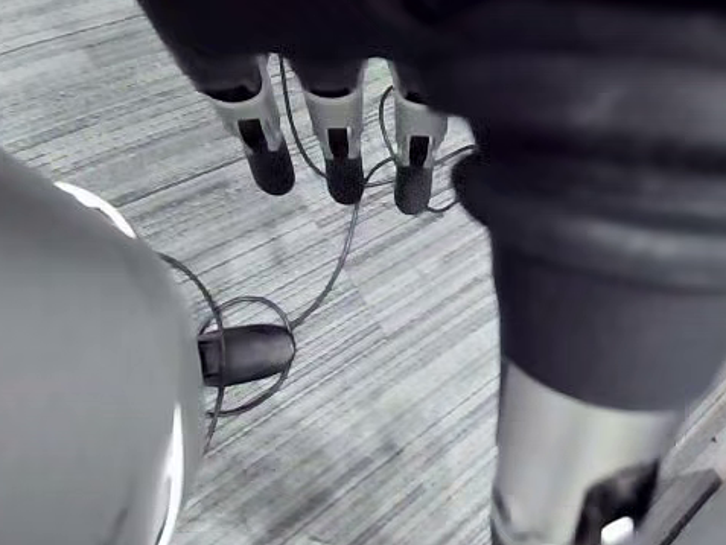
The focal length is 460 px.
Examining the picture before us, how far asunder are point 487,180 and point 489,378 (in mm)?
624

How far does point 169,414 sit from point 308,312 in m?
0.446

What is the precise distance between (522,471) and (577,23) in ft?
0.223

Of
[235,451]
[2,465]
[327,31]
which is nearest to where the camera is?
[327,31]

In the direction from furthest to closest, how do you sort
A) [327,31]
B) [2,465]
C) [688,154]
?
[2,465], [327,31], [688,154]

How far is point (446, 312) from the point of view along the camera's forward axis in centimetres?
64.8

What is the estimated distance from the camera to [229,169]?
2.062 ft

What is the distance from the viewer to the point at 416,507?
0.565 meters

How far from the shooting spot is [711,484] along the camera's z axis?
66.1 centimetres

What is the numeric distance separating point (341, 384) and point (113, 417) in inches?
18.60

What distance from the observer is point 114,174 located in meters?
0.592

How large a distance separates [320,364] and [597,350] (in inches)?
21.67

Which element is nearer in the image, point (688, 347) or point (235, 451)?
point (688, 347)

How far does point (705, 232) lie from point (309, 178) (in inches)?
24.85

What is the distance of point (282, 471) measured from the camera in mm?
547

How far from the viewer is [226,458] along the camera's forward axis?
539 millimetres

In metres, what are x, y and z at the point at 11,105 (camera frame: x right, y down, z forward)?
(-0.415, -0.197, 0.587)

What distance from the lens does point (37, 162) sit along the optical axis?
0.576m

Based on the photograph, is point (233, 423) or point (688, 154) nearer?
point (688, 154)

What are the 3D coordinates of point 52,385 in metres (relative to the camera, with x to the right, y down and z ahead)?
(-0.072, 0.027, 0.114)

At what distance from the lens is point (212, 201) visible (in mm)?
612

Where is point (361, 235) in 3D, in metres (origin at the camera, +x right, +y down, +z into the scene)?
(-0.002, -0.051, 0.651)

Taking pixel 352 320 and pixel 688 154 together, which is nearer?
pixel 688 154
